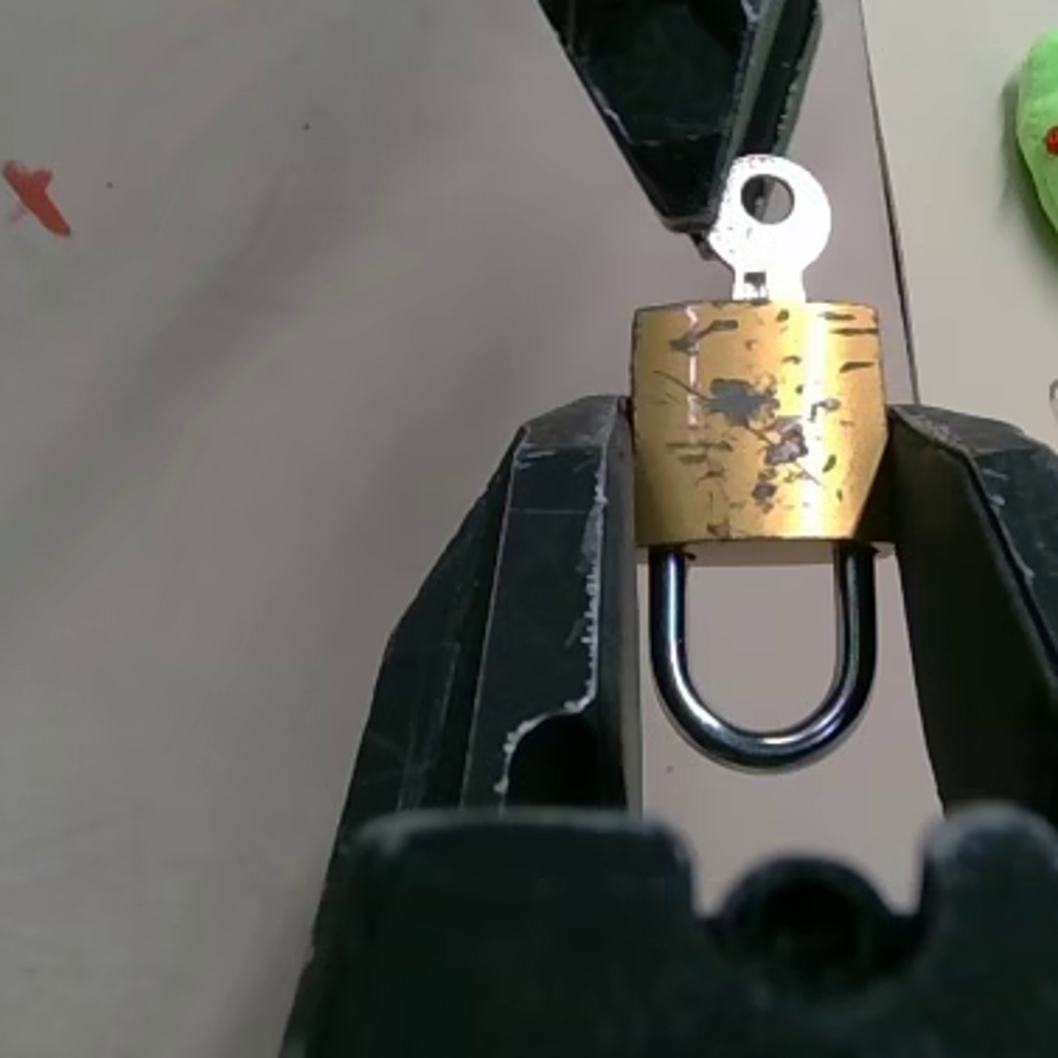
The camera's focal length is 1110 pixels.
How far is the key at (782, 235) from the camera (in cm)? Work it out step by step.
Actual size ≈ 1.1 cm
Opposite edges: (720, 215), (824, 250)
Apparent size = √((824 - 720)² + (250 - 215)²) = 110 px
Depth = focal length × actual size / apparent size = 1110 × 1.1 / 110 = 11.1 cm
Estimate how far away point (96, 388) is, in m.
0.189
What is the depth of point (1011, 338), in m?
0.333
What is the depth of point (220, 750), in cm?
18.0
